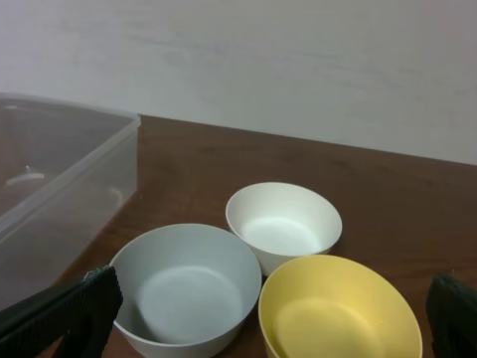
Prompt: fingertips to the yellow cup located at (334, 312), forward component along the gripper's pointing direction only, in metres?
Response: Around 0.144 m forward.

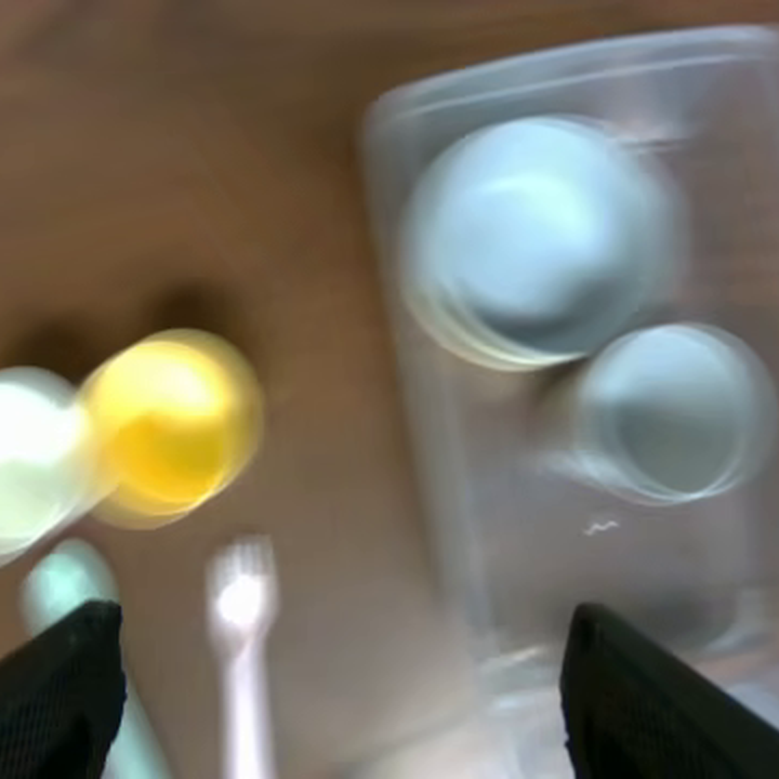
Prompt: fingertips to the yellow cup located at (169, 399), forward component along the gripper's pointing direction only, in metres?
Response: Around 0.221 m forward.

